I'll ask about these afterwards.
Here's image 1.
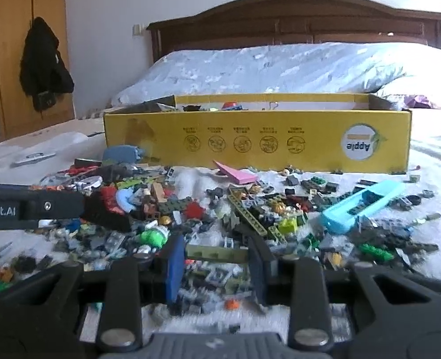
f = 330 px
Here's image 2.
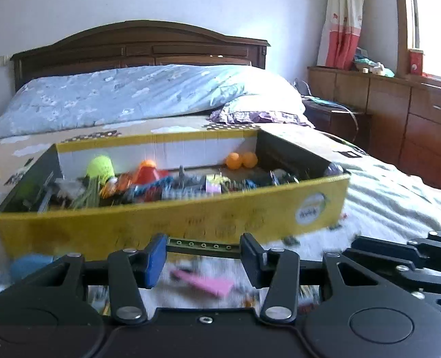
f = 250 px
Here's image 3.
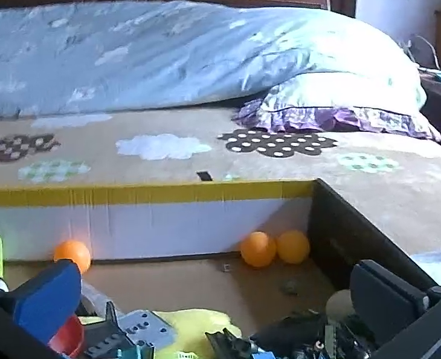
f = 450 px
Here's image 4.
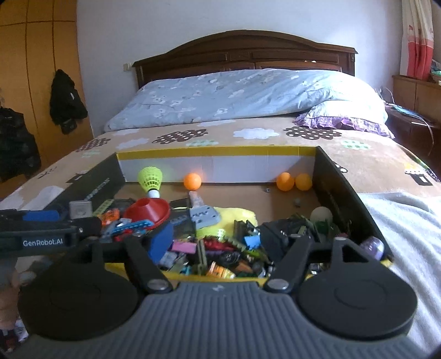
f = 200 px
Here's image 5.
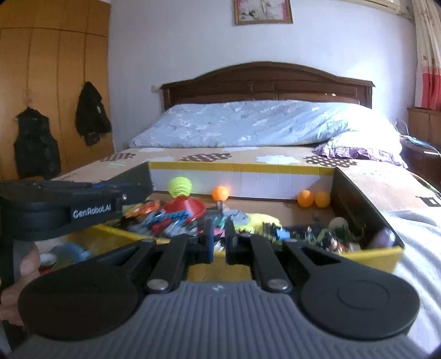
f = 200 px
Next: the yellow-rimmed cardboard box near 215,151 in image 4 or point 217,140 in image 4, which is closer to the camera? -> The yellow-rimmed cardboard box near 215,151 in image 4.
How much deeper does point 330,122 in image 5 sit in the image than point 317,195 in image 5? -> 59.2 cm.
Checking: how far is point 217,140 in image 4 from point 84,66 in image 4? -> 236.5 cm.
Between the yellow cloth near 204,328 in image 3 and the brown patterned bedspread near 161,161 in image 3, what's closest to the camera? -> The yellow cloth.
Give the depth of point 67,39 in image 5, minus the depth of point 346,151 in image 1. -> 101.9 cm.
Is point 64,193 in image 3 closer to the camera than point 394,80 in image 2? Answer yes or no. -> Yes.
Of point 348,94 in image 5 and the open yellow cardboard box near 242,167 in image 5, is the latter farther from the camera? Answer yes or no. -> No.
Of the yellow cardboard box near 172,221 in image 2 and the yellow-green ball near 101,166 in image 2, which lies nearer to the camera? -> The yellow cardboard box.
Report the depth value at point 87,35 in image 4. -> 171.3 cm.
